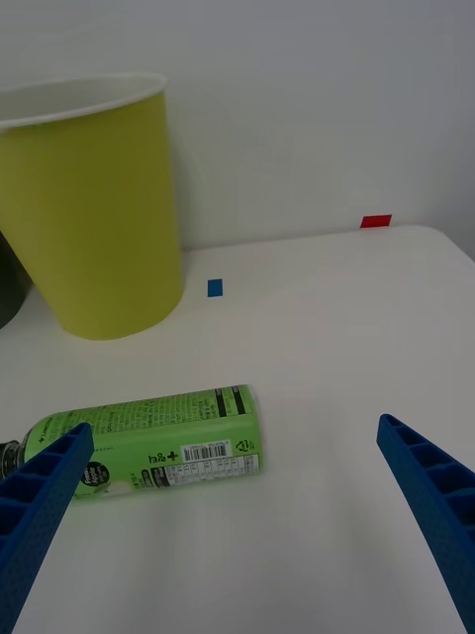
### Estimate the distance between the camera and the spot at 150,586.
Approx. 9.5 inches

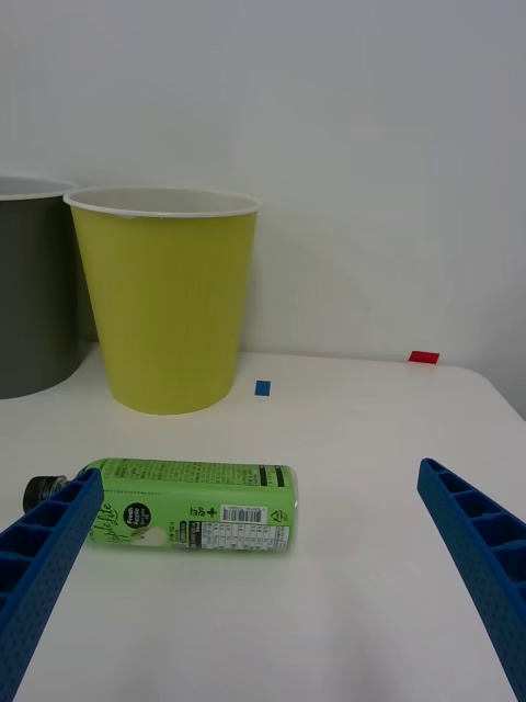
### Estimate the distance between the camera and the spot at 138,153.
Approx. 21.2 inches

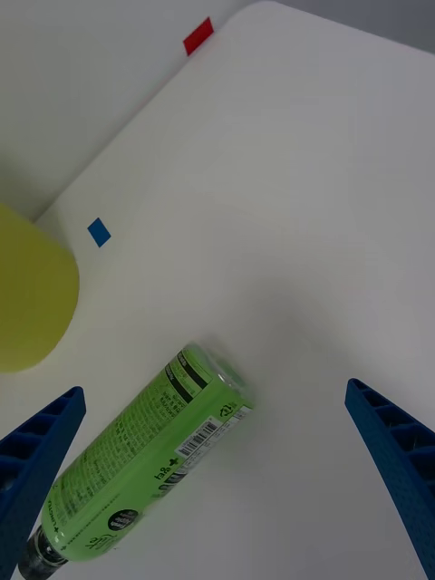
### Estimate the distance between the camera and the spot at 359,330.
Approx. 9.9 inches

